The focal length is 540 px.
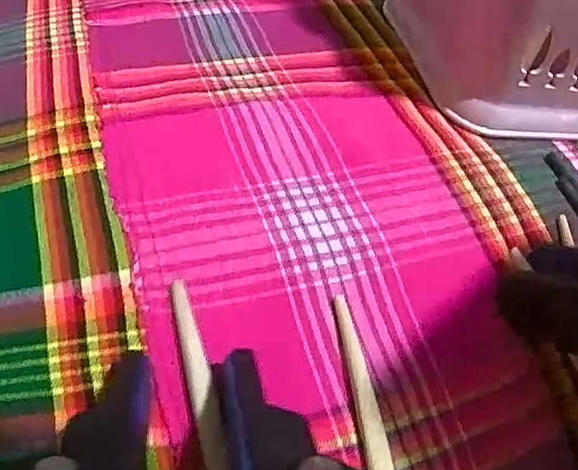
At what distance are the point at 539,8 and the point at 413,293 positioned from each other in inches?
4.10

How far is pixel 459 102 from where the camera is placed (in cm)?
19.4

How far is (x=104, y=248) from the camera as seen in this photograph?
0.463ft

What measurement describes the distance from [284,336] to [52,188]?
81 mm

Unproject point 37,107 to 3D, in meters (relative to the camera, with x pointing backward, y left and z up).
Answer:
(-0.169, 0.087, 0.045)

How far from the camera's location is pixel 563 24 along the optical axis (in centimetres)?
16.2

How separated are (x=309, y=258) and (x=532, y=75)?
11.3 centimetres

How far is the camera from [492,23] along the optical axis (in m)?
0.167

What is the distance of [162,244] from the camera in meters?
0.145

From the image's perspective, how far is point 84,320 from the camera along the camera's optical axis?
0.420 ft

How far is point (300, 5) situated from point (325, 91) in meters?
0.062

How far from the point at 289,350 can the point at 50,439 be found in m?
0.062

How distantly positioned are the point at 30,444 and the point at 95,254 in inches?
2.16

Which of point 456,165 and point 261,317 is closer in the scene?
point 261,317

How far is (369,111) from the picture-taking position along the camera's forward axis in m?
0.192

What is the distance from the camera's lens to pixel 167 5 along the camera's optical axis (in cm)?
21.6

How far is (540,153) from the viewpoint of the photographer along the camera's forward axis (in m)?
0.195

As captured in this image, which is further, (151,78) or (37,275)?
(151,78)

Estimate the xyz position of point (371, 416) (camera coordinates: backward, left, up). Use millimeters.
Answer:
(-124, -21, -43)

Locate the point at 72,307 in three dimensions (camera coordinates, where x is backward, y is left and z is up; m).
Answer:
(-0.129, 0.055, -0.019)

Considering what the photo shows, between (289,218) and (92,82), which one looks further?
(92,82)

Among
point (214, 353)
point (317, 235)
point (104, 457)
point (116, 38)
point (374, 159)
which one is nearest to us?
point (104, 457)

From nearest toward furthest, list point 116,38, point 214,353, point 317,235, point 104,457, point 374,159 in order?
point 104,457 < point 214,353 < point 317,235 < point 374,159 < point 116,38
